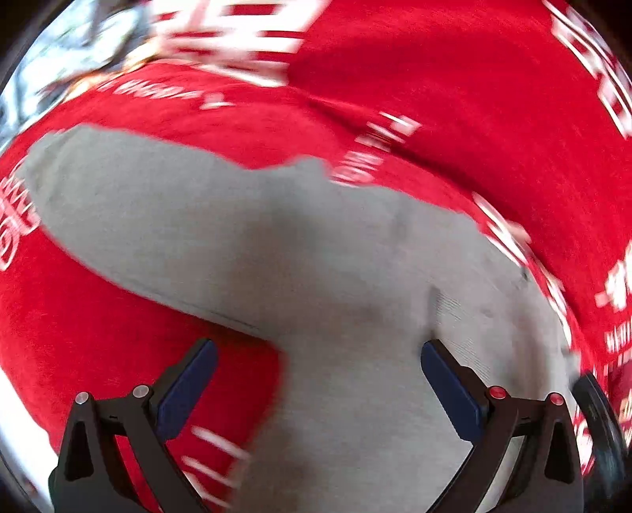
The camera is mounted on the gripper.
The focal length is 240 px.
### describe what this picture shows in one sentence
A dark two-fingered gripper with blue pads is positioned over a grey garment lying on red fabric with white printed lettering.

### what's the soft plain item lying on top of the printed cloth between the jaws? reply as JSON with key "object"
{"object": "grey garment"}

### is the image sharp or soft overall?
a bit soft and blurry

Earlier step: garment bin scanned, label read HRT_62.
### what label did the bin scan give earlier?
The bin label read HRT_62.

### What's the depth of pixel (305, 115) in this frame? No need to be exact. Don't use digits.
two hundred sixty-seven millimetres

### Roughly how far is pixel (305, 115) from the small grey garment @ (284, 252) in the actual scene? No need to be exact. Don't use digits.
two hundred eighteen millimetres

